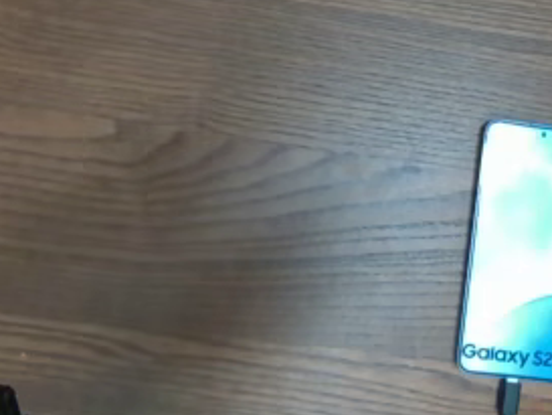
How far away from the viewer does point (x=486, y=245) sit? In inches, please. 15.6
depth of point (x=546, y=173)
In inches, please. 15.6
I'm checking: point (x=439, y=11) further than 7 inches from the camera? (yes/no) yes
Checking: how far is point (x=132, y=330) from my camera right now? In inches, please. 15.9
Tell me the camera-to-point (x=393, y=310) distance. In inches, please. 15.9
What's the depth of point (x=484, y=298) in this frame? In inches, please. 15.6
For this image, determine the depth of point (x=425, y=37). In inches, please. 16.0
